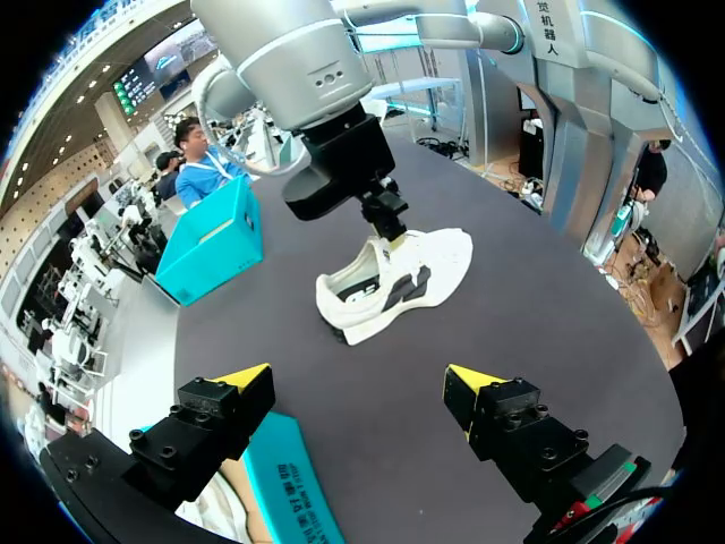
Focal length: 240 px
distance from the spot at x=370, y=269 to the shoe seen at x=436, y=256 (mm): 108
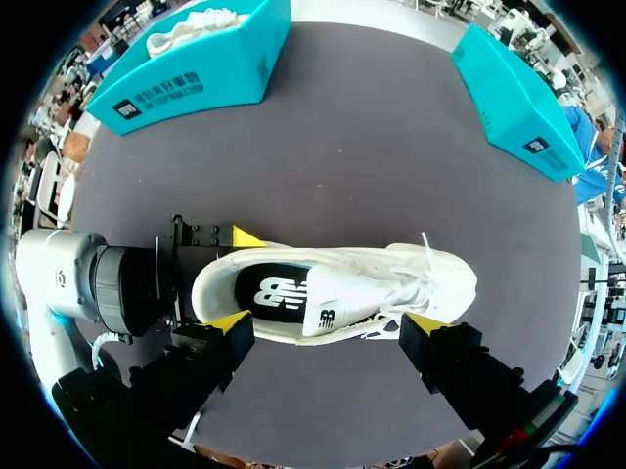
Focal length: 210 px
distance from the dark insole seen at x=279, y=294 to the spot at x=346, y=313 (mm): 78
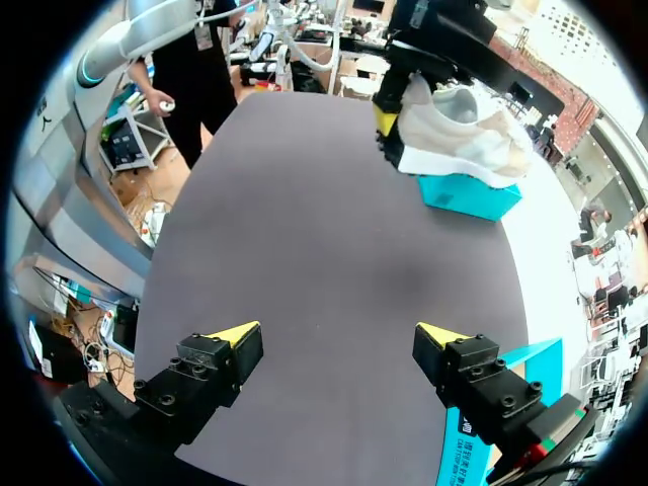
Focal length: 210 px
distance from the held shoe seen at x=462, y=127 to the spot at x=261, y=399 (mm): 476
